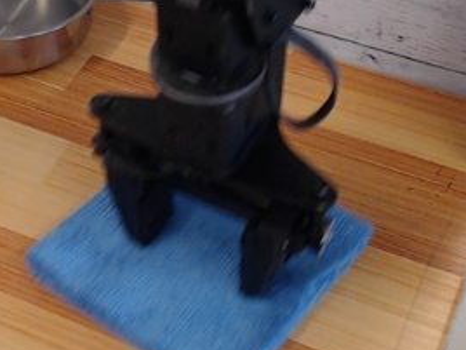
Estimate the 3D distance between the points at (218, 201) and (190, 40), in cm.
8.4
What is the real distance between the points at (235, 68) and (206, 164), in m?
0.05
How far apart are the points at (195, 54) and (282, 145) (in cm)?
6.5
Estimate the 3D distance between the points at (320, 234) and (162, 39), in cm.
9.7
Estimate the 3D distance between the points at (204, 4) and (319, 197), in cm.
8.9
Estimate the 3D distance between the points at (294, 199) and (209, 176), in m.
0.03
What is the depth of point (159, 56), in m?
0.36
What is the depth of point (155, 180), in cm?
42.3
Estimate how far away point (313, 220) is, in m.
0.39
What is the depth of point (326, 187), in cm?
38.0
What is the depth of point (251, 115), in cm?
38.4
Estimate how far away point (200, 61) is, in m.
0.35
